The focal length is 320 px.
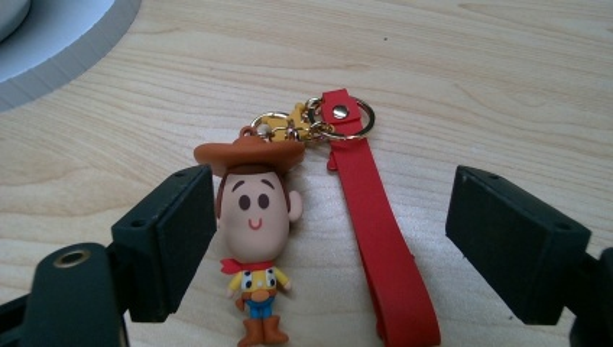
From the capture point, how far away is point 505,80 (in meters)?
0.154

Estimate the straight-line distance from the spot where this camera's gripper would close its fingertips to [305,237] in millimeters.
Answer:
24

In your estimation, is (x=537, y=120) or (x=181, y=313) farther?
(x=537, y=120)

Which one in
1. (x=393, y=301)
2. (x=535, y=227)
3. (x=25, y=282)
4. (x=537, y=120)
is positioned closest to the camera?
(x=535, y=227)

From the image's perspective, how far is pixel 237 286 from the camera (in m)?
0.107

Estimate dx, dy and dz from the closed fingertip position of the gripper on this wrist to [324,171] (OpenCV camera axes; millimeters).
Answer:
(-1, -7, 25)

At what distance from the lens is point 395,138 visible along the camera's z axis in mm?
143

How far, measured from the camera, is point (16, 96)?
16.1 cm

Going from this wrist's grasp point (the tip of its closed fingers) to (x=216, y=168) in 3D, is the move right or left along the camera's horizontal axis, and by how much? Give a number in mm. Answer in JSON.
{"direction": "left", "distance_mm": 37}

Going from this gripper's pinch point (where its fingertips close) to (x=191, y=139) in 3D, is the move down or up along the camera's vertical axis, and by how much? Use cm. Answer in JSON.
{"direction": "up", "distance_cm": 2.3}

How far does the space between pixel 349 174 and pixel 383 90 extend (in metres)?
0.053

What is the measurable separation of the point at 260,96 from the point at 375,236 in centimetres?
8.9

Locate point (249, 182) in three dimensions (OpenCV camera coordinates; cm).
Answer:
(-1.9, 0.3, 10.8)

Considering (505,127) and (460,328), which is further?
(505,127)

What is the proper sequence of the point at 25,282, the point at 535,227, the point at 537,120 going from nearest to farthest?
the point at 535,227, the point at 25,282, the point at 537,120

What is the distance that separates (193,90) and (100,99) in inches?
1.95

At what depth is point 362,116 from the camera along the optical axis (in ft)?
0.483

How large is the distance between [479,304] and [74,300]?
0.118m

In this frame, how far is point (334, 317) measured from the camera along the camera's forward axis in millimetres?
111

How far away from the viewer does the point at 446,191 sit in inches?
5.12

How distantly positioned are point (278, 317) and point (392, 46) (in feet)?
0.472

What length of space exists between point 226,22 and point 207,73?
0.040 meters

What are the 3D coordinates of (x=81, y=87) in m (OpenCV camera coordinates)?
(-0.121, -0.046, 0.168)

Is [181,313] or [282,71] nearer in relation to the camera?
[181,313]

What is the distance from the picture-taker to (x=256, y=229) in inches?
4.12

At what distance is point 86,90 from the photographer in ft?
0.549

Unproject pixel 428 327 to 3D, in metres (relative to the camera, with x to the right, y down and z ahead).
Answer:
(0.038, 0.047, 0.096)
